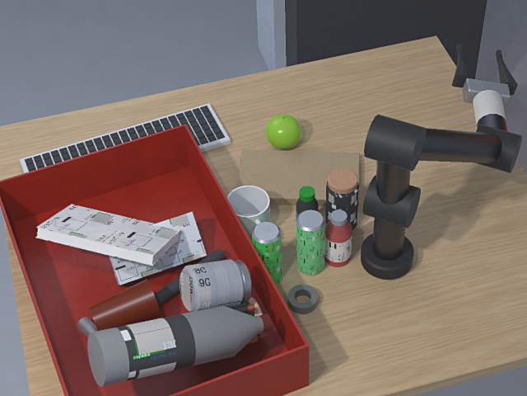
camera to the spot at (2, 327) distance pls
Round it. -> roughly 10 ft
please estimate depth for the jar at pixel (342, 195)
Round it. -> roughly 6 ft
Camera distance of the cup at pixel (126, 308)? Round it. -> roughly 6 ft
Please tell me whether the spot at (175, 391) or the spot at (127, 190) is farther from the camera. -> the spot at (127, 190)
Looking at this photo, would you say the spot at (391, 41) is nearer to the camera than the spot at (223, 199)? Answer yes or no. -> no
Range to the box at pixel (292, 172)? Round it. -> roughly 7 ft
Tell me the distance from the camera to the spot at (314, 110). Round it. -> roughly 8 ft
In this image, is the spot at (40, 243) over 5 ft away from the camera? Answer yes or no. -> yes
